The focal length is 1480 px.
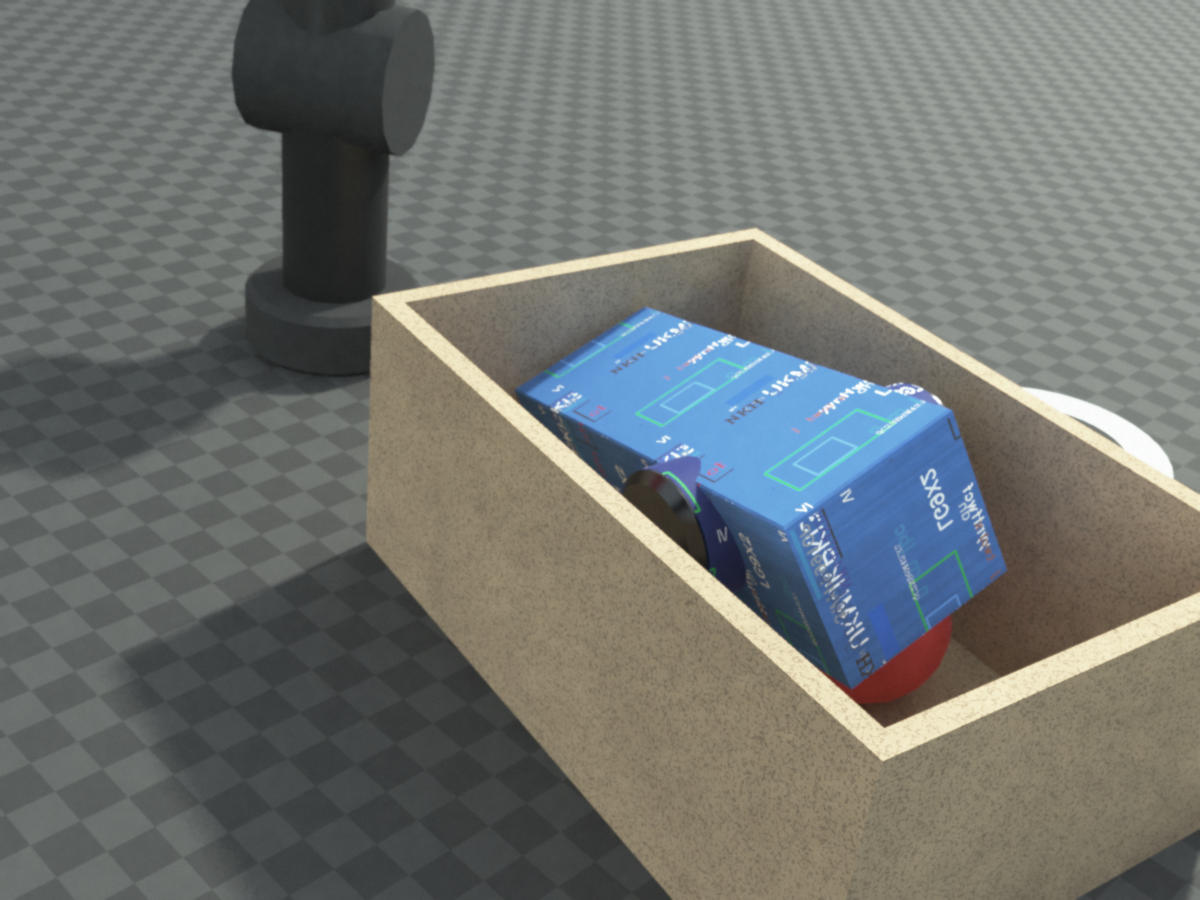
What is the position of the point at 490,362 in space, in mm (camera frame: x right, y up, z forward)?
(-47, 38, 633)

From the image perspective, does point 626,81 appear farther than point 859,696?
Yes

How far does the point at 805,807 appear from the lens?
42.2cm

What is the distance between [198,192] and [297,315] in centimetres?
25.6

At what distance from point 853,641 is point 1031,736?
7.5 centimetres

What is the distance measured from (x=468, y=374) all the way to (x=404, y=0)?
97.4cm

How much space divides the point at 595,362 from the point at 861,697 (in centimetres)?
18.0

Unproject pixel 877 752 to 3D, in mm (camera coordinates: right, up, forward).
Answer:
(74, -80, 391)

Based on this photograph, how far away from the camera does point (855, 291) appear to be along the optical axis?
64.6 cm

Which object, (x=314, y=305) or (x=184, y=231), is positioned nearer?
(x=314, y=305)

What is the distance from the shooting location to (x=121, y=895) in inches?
18.70

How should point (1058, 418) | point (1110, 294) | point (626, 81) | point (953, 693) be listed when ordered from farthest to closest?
1. point (626, 81)
2. point (1110, 294)
3. point (953, 693)
4. point (1058, 418)

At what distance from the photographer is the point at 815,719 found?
1.342ft

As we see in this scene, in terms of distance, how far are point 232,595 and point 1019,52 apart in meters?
1.147

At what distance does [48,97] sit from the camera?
1093mm

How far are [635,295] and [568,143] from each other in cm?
49.2

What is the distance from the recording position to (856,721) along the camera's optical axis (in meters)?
0.401

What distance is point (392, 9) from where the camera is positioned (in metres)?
0.713

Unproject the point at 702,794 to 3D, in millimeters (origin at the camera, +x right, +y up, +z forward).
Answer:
(32, -109, 467)

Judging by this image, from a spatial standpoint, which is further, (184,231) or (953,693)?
(184,231)

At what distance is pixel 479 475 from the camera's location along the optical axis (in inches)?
21.59

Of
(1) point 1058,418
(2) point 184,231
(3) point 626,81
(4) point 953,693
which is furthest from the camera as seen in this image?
(3) point 626,81

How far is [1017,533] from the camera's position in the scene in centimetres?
58.9
